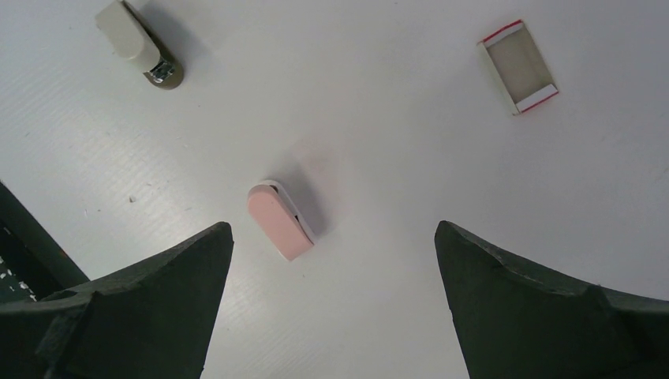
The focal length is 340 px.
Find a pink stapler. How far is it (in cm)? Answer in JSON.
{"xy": [280, 222], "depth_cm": 24.2}
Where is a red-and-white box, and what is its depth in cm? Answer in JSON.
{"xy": [518, 66], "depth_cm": 27.8}
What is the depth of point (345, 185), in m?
0.280
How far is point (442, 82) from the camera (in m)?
0.278
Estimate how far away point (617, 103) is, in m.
0.285
